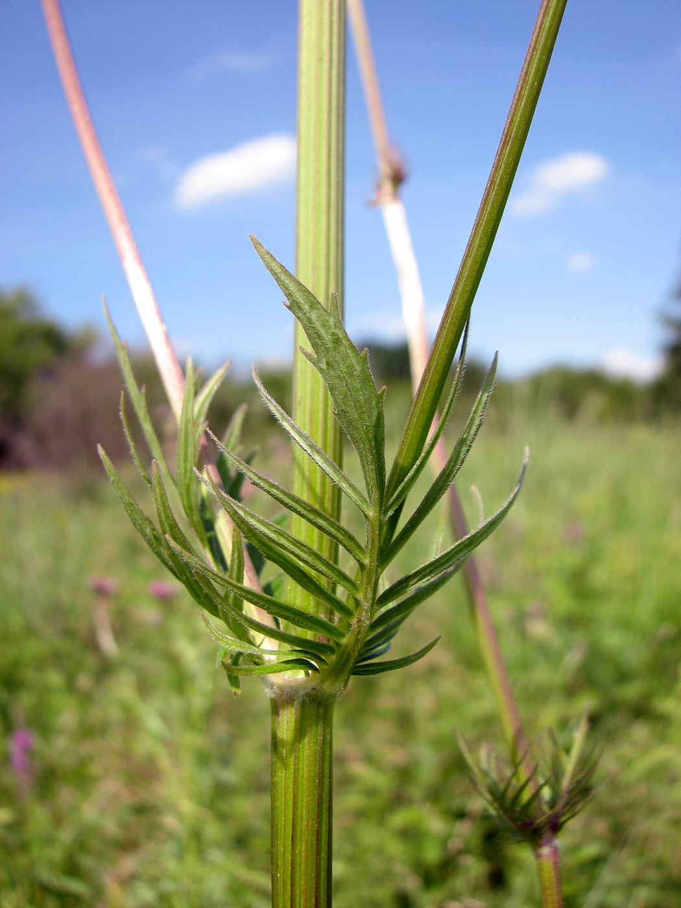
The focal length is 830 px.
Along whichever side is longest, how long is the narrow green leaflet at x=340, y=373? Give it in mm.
About 43 millimetres.

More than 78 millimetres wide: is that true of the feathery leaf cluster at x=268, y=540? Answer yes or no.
No.

